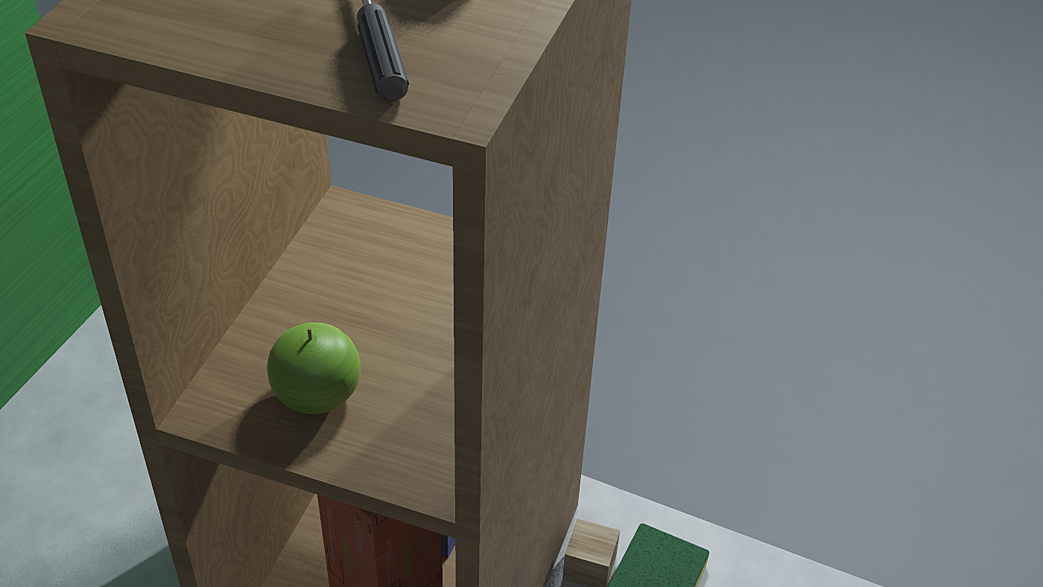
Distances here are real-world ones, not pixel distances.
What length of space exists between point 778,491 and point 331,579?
4.522 feet

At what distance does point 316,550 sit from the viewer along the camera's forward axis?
1194 mm

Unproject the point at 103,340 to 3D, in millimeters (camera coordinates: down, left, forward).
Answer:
(51, 450, 1393)

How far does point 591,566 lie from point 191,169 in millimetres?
542

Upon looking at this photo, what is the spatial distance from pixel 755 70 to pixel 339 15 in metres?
2.680

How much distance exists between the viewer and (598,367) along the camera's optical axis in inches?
99.35

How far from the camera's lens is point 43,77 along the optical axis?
687 millimetres

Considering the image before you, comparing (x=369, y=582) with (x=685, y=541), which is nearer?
(x=369, y=582)

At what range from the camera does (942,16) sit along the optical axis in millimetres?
3452

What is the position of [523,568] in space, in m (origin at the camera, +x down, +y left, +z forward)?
(0.222, -0.002, 1.044)

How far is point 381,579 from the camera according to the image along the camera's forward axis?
1.024 meters

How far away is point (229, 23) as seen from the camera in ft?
2.238

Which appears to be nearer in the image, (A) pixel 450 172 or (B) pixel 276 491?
(B) pixel 276 491

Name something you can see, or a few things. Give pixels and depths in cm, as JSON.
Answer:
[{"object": "block", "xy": [591, 554], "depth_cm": 117.2}]

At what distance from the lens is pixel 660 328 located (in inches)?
102.53

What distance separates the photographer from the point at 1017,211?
289.5cm

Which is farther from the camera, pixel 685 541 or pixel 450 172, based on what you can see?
pixel 450 172

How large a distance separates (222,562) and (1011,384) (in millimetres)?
1895
